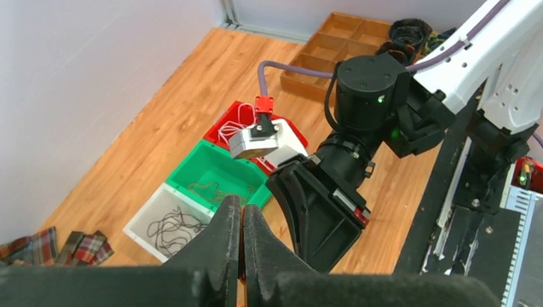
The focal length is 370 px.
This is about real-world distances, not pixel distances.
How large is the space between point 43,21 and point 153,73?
0.315 meters

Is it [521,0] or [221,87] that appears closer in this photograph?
[521,0]

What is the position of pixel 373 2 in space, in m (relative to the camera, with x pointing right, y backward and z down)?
(0.246, -0.919, -0.365)

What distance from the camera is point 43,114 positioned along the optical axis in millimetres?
718

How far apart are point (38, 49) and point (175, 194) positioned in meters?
0.382

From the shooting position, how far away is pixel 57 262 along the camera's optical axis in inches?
28.16

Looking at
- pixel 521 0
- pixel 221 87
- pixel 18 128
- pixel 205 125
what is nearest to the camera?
pixel 521 0

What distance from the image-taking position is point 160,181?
80.9 cm

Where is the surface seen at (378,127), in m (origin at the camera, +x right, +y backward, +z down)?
(0.115, -0.409, -0.028)

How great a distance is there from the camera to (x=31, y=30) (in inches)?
25.66

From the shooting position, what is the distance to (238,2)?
1110 mm

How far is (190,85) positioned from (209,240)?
36.53 inches

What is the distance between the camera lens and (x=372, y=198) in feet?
2.336

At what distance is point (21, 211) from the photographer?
734 millimetres

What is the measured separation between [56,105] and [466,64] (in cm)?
73.6

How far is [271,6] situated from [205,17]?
0.637 feet

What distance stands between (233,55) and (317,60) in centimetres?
25.4

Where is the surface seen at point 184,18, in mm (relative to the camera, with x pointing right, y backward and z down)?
(-240, -1001, -371)

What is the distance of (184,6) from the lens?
3.241 feet

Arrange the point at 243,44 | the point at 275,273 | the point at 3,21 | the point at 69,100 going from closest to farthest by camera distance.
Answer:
the point at 275,273 → the point at 3,21 → the point at 69,100 → the point at 243,44

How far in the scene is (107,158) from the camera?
0.874 meters

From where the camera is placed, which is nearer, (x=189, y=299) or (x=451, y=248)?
(x=189, y=299)

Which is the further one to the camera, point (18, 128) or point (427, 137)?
point (18, 128)
